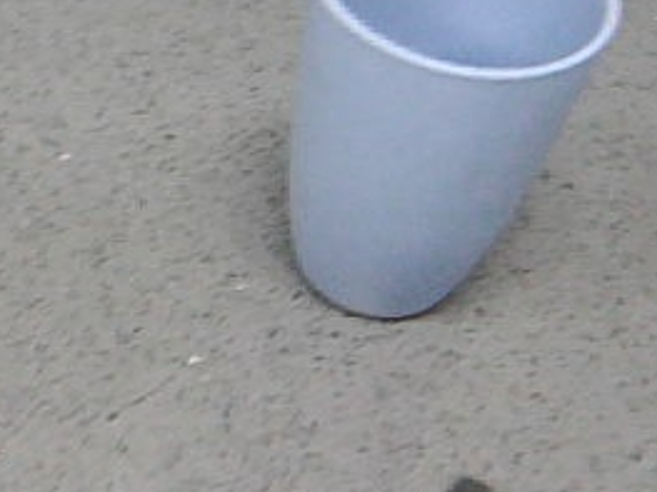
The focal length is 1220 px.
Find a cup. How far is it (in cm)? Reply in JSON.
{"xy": [465, 16], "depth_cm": 35.3}
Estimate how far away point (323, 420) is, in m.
0.353
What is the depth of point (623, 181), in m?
0.429
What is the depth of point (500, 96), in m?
0.292
